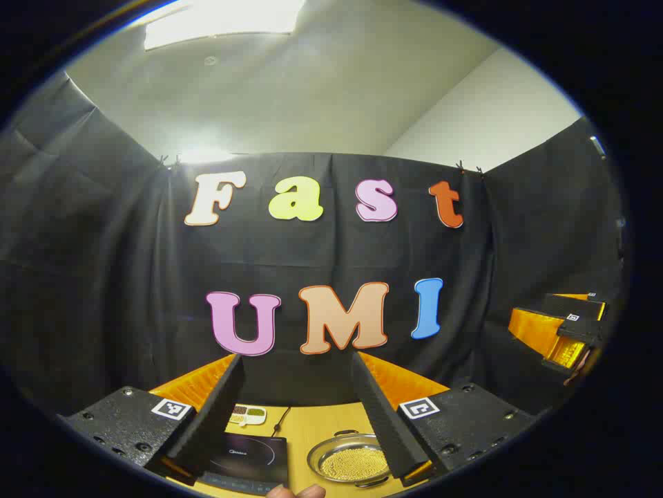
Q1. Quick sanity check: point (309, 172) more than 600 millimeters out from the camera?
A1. yes

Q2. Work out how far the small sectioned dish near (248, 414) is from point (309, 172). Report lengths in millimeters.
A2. 1166 millimeters

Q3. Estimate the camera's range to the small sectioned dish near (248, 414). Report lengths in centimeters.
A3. The camera is 56.3 centimeters from the small sectioned dish near (248, 414).

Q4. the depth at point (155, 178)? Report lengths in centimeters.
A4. Around 77.9 centimeters.

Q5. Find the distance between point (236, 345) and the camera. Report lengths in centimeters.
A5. About 71.1 centimeters from the camera.

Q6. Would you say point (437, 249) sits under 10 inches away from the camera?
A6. no

